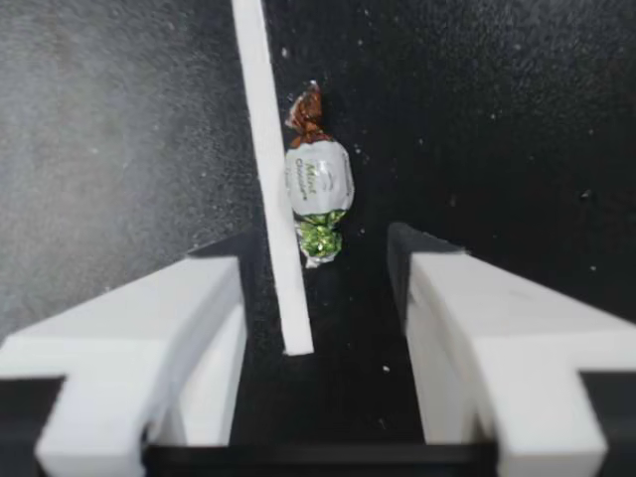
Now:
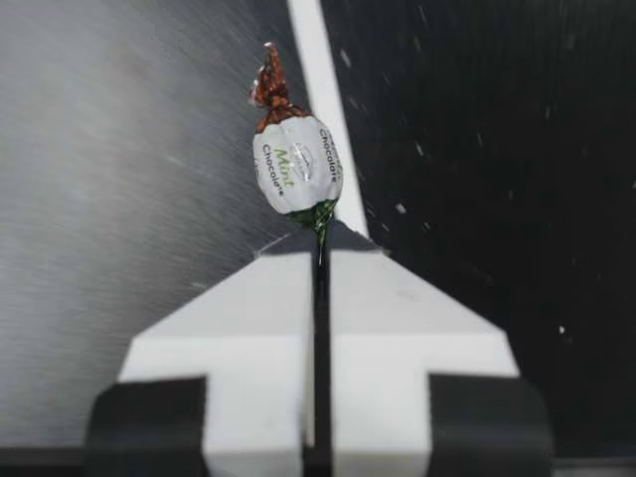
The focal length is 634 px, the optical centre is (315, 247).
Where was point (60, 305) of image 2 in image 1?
out of view
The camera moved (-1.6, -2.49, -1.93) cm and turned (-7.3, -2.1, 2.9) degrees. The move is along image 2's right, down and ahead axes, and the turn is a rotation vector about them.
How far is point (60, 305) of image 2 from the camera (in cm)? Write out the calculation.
Same point in image 1: out of view, so can't triangulate
Depth by eye: about 28.9 cm
